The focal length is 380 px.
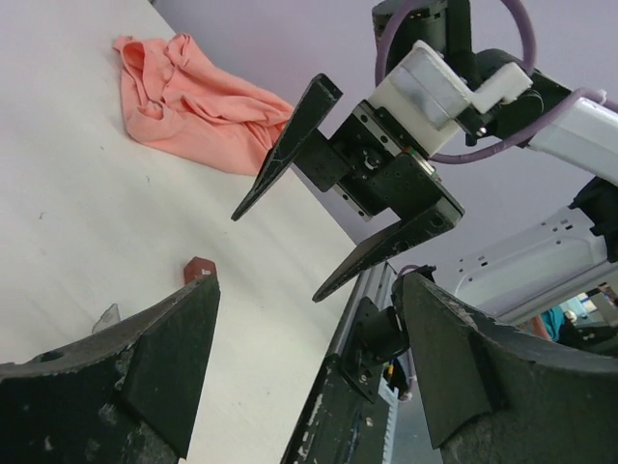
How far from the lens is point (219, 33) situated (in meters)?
0.78

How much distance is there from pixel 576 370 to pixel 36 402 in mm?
74

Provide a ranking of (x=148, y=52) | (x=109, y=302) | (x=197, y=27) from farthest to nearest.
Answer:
(x=197, y=27)
(x=148, y=52)
(x=109, y=302)

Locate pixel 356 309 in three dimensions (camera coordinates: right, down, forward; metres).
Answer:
(0.067, 0.127, 0.609)

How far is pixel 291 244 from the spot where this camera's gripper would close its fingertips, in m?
0.45

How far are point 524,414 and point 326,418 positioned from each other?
40.3 centimetres

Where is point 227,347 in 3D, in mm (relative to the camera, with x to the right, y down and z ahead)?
(-89, 118, 381)

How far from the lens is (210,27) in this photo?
0.78m

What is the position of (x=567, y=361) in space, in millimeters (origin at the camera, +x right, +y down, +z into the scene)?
(43, 22, 63)

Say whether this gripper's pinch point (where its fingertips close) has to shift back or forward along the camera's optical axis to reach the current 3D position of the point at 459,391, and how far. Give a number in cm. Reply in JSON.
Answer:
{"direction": "back", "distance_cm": 5.8}

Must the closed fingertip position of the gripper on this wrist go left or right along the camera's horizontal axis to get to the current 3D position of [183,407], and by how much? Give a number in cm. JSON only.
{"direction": "left", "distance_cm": 3.5}

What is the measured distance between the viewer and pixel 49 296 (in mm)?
284

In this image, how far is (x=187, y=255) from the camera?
0.41 m

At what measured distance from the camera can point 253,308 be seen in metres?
0.44

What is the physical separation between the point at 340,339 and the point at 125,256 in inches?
11.90

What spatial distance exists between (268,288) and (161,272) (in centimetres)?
14.9

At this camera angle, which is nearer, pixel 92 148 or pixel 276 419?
pixel 276 419

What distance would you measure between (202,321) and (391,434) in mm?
456

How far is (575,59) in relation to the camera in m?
0.63

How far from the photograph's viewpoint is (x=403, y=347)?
0.53 m

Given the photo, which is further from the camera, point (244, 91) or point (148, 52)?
point (244, 91)

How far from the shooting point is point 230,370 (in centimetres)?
36.8

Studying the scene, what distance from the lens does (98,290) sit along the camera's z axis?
0.32m

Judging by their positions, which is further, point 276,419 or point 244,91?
point 244,91

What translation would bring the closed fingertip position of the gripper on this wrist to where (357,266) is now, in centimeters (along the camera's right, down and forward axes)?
(3.4, 0.7, 13.3)

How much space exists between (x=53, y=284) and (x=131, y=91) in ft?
1.05

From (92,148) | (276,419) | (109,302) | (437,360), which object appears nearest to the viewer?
(437,360)
